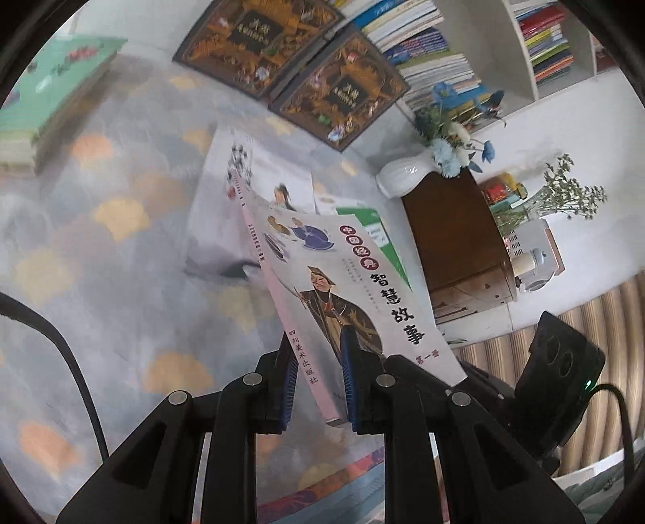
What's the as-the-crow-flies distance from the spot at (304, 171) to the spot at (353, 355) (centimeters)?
About 34.4 centimeters
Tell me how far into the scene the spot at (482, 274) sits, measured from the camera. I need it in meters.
About 0.530 meters
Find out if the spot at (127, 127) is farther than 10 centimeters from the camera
Yep
